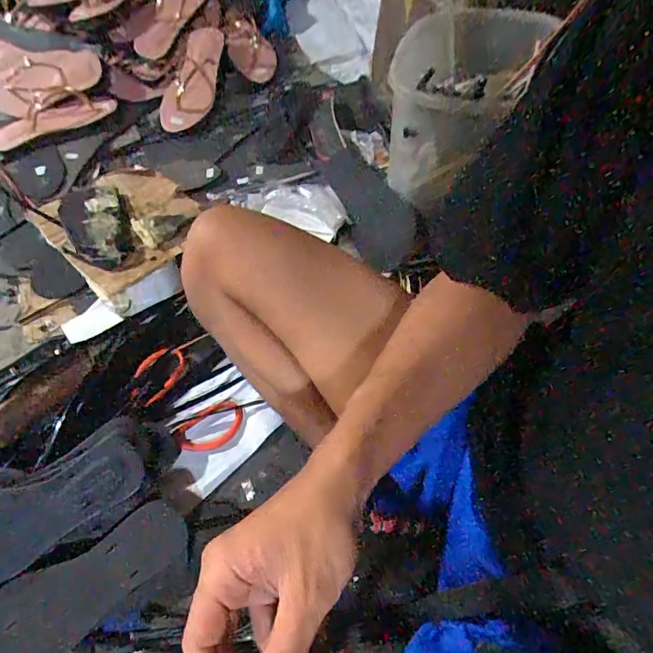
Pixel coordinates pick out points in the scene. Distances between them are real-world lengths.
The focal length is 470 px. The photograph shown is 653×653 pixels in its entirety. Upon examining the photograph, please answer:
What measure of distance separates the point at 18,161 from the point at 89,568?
0.721 m

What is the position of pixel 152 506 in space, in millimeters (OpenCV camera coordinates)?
(-206, 211, 502)

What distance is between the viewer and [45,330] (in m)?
0.627

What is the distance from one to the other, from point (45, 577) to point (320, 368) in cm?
37.9

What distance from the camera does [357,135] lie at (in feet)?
3.059

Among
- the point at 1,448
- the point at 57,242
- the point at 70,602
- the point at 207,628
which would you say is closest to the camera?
the point at 207,628

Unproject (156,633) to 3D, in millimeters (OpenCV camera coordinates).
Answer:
(-183, 328, 444)

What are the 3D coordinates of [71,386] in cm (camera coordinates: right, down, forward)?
(-33.4, 7.9, 56.0)

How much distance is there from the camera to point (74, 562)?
45.7 centimetres

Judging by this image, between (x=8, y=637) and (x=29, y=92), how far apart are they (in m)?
0.915

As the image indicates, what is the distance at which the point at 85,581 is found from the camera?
1.494ft

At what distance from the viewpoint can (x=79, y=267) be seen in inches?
22.79

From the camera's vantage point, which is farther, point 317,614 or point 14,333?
point 14,333

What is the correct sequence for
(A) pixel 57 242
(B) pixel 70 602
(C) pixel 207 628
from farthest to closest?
(A) pixel 57 242 → (B) pixel 70 602 → (C) pixel 207 628

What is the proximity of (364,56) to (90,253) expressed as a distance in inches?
32.19

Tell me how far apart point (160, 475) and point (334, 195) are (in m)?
0.522

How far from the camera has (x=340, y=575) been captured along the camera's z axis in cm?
23.3

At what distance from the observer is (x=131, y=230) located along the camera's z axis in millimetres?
618

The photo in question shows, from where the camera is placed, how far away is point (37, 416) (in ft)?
1.753

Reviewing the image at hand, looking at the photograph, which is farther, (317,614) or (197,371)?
(197,371)

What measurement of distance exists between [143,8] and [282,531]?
1151mm

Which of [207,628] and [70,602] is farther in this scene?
[70,602]

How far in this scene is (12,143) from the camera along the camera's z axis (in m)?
0.836
